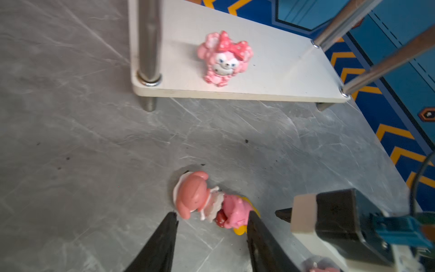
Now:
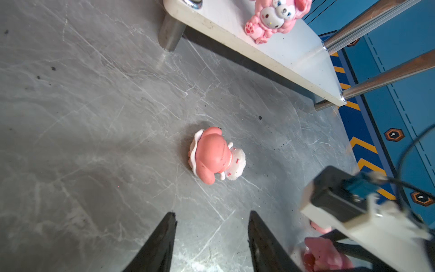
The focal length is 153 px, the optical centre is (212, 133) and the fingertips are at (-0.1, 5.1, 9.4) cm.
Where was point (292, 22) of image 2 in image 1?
[241, 66]
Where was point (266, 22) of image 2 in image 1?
[218, 73]
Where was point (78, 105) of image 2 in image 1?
[85, 180]
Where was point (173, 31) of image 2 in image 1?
[148, 99]
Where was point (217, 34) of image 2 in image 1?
[180, 94]
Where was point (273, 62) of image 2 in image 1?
[242, 95]
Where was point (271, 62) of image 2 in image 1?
[240, 95]
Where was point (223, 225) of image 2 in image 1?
[211, 254]
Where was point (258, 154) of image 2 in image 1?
[246, 177]
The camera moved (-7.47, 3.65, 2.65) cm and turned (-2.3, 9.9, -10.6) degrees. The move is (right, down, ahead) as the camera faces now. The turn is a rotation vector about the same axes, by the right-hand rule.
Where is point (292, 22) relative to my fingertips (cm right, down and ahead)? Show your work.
Same point in image 1: (241, 66)
Lens distortion: small
Without the rotation = (241, 66) rotated by (2.3, -9.9, 10.6) degrees = (227, 64)
Parallax in x = 227 − 292 = -65 px
Pixels from centre = 227 − 212 = 15 px
Depth = (focal length × move right − pixels from centre × move ahead) / parallax = (153 × (-7.47) − 15 × 2.65) / (-65) = (-1142.91 − 39.75) / (-65) = -1182.66 / (-65) = 18.2 cm
Right of the camera ≈ 9.6 cm
Down from the camera ≈ -12.4 cm
From the fingertips = (right, down, depth) − fingertips = (9.6, -12.4, 18.2) − (-0.1, 5.1, 9.4) = (9.7, -17.5, 8.8) cm
Between the fingers? no
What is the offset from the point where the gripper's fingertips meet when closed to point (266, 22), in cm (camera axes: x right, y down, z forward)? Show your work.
Same point in image 1: (218, 73)
Lens distortion: small
Without the rotation = (218, 73) rotated by (2.3, -9.9, 10.6) degrees = (203, 65)
Parallax in x = 203 − 266 = -63 px
Pixels from centre = 203 − 212 = -9 px
Depth = (focal length × move right − pixels from centre × move ahead) / parallax = (153 × (-7.47) − (-9) × 2.65) / (-63) = (-1142.91 − (-23.85)) / (-63) = -1119.06 / (-63) = 17.8 cm
Right of the camera ≈ 6.4 cm
Down from the camera ≈ -12.1 cm
From the fingertips = (right, down, depth) − fingertips = (6.4, -12.1, 17.8) − (-0.1, 5.1, 9.4) = (6.5, -17.2, 8.4) cm
Between the fingers? no
